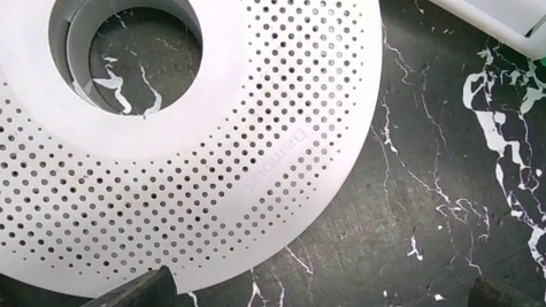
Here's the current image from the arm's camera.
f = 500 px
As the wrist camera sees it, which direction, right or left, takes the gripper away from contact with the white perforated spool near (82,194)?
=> right
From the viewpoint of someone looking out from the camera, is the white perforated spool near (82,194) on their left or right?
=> left
